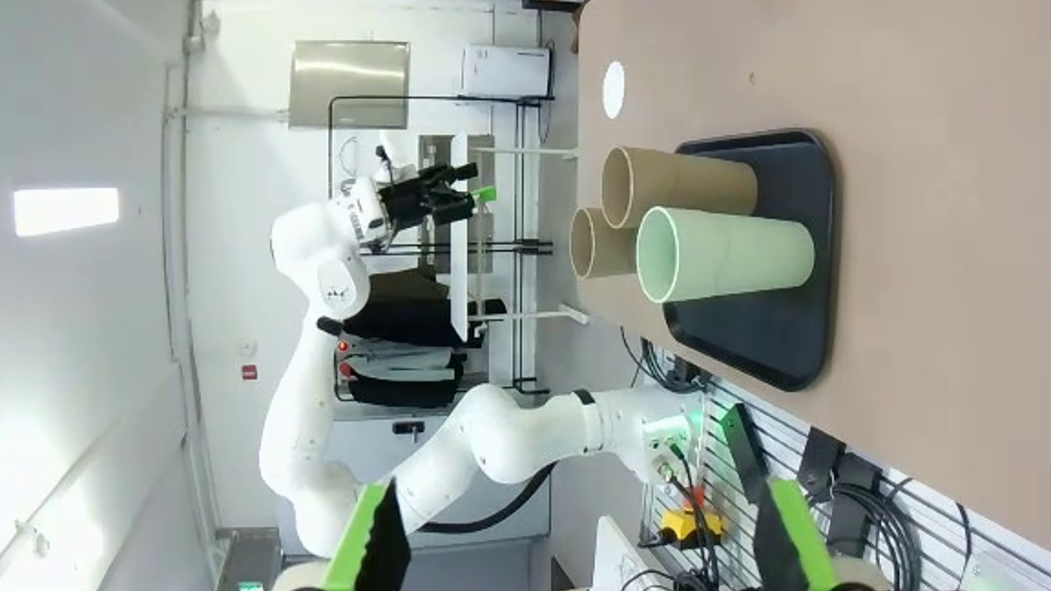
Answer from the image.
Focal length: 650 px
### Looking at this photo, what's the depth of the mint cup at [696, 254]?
The mint cup at [696, 254] sits about 55.0 centimetres away.

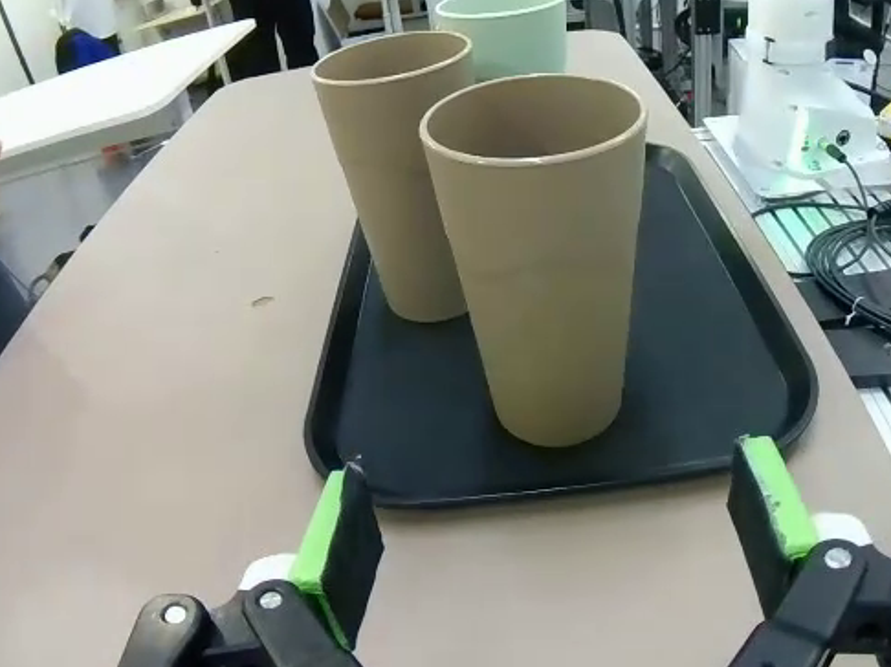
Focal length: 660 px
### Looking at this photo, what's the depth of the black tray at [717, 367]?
The black tray at [717, 367] sits about 34.6 centimetres away.

